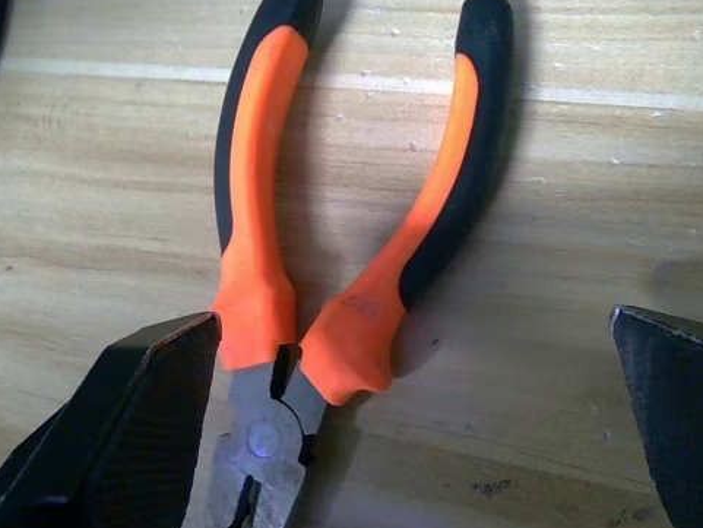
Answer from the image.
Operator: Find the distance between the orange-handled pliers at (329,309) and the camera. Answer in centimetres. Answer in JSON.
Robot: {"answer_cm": 12.3}
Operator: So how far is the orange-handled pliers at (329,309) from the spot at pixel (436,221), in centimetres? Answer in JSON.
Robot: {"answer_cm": 2.9}
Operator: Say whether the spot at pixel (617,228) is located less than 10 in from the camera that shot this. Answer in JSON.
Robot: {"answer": true}
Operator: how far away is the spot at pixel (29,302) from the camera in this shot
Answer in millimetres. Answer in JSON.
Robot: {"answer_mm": 164}
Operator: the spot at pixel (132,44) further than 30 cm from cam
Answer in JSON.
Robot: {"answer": false}
